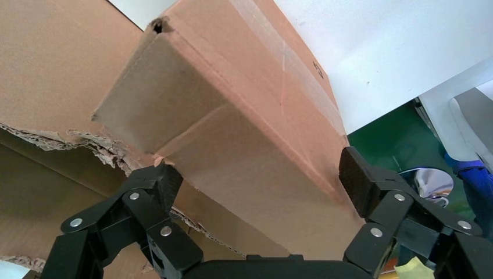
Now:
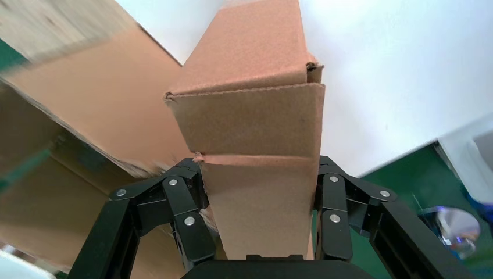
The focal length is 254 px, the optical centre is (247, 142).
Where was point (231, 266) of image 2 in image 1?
on the gripper
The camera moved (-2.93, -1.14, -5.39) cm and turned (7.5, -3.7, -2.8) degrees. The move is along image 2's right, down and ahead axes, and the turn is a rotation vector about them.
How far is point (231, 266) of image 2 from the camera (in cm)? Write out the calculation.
In image 1: it moves with the camera, so can't triangulate
Estimated depth ≈ 7.2 cm
